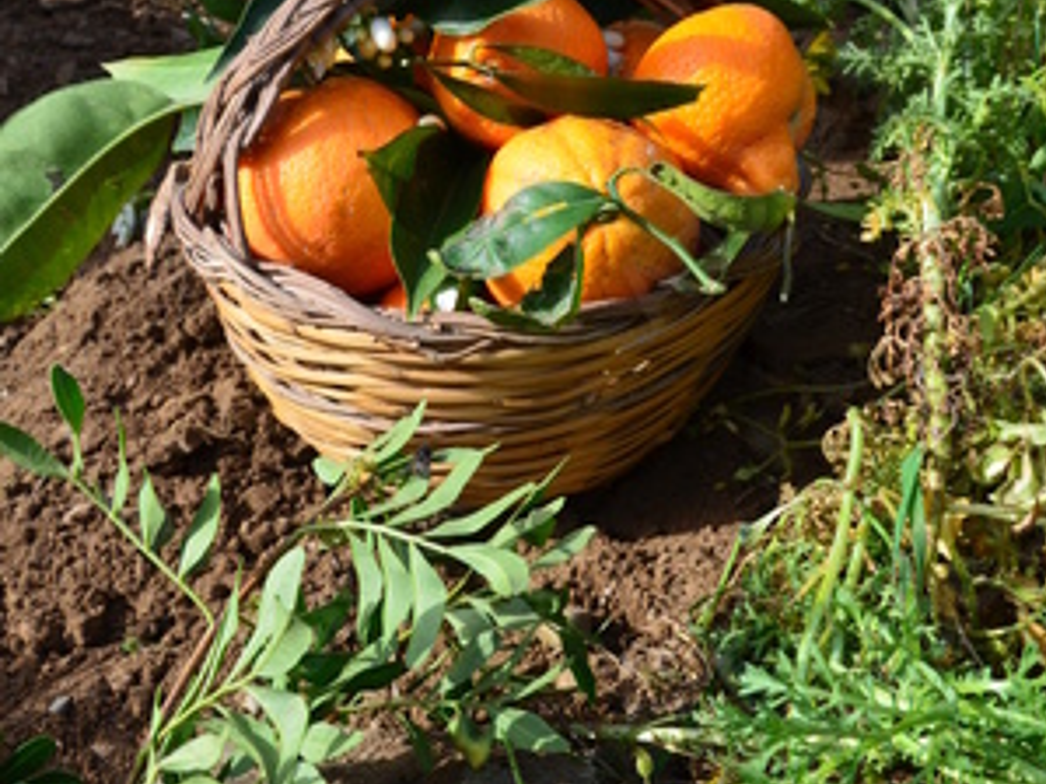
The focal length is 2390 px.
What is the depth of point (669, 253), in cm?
95.8
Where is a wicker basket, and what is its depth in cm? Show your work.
Pixel: (453, 355)
Edges: (243, 54), (634, 460)
Apparent size = √((634 - 243)² + (460 - 54)²) = 564 px
Actual size ≈ 22.6 cm
Distance = focal length · actual size / apparent size = 2390 · 22.6 / 564 = 95.8 cm
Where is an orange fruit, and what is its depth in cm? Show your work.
Pixel: (323, 183)
Edges: (316, 274), (334, 75)
Apparent size = √((334 - 316)² + (274 - 75)²) = 200 px
Actual size ≈ 8.1 cm
Distance = focal length · actual size / apparent size = 2390 · 8.1 / 200 = 96.8 cm
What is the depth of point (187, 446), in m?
1.060
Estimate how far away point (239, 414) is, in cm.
107.8
